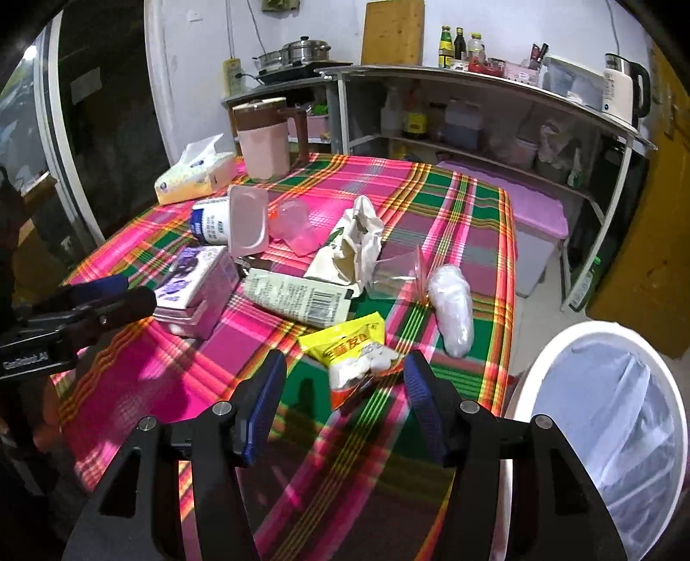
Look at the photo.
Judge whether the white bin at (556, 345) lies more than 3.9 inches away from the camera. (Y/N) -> Y.
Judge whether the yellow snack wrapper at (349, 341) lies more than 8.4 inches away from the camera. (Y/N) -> N.
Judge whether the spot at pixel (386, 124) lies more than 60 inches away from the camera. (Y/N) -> N.
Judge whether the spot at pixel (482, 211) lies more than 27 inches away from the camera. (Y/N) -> N.
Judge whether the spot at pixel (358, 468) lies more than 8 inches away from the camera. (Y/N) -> N.
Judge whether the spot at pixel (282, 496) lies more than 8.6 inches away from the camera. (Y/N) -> N.
